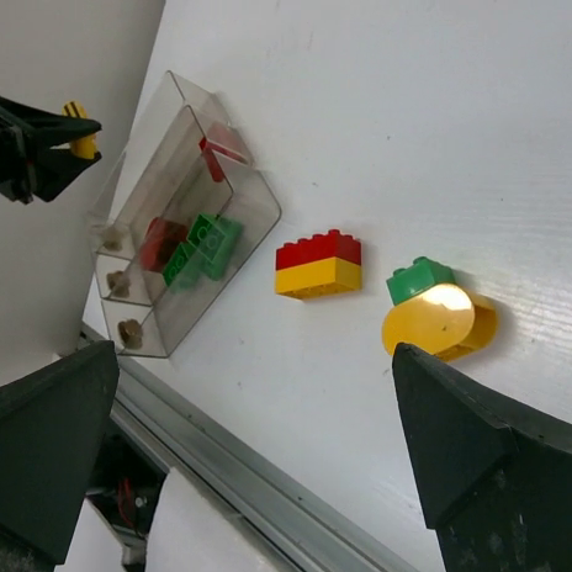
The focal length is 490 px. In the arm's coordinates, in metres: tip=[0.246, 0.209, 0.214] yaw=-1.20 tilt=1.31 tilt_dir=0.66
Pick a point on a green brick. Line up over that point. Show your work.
Green brick: at (407, 282)
Going straight down, the gripper lands at: (519, 397)
Offset right in the image ≈ -0.043 m
Offset up in the image ≈ 0.071 m
Image right, in the arm's axes = (cos(yaw), sin(yaw)) = (cos(-1.20), sin(-1.20)) = (0.362, -0.932)
Image up, in the arm's axes = (-sin(yaw), cos(yaw)) = (0.932, 0.362)
Move = offset right × image right + offset up × image up = -0.043 × (0.362, -0.932) + 0.071 × (0.932, 0.362) = (0.051, 0.066) m
New position = tip + move = (0.246, 0.209) + (0.051, 0.066) = (0.297, 0.275) m
Length of the move = √(0.051² + 0.066²) = 0.083 m
Lined up before the move (within 0.02 m)? 0.083 ≥ 0.02, so no
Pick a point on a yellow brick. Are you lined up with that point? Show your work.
Yellow brick: at (328, 276)
Going straight down, the gripper lands at: (519, 397)
Offset right in the image ≈ -0.107 m
Offset up in the image ≈ 0.092 m
Image right, in the arm's axes = (cos(yaw), sin(yaw)) = (cos(-1.20), sin(-1.20)) = (0.362, -0.932)
Image up, in the arm's axes = (-sin(yaw), cos(yaw)) = (0.932, 0.362)
Move = offset right × image right + offset up × image up = -0.107 × (0.362, -0.932) + 0.092 × (0.932, 0.362) = (0.047, 0.133) m
New position = tip + move = (0.246, 0.209) + (0.047, 0.133) = (0.293, 0.342) m
Length of the move = √(0.047² + 0.133²) = 0.141 m
Lined up (within 0.02 m)? 0.141 ≥ 0.02, so no
